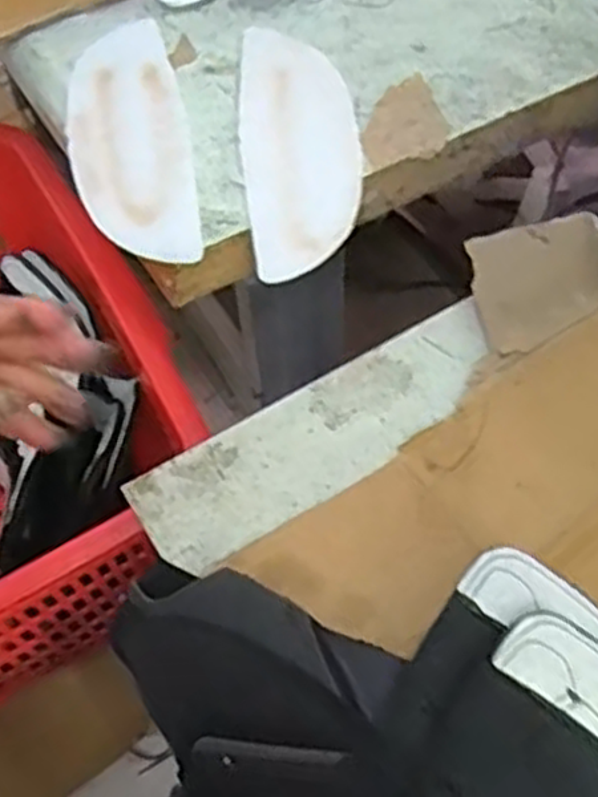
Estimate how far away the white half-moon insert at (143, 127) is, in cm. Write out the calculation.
Edges: (137, 20), (171, 265)
Physical size ≈ 15.3 cm
Size in pixels = √((171 − 137)² + (265 − 20)²) = 247 px
Focal length ≈ 910 px
Distance from the camera = focal length × physical size / size in pixels = 910 × 15.3 / 247 = 56.4 cm
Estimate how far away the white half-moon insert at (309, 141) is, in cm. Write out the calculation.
Edges: (269, 27), (301, 276)
Physical size ≈ 15.6 cm
Size in pixels = √((301 − 269)² + (276 − 27)²) = 251 px
Distance from the camera = focal length × physical size / size in pixels = 910 × 15.6 / 251 = 56.6 cm
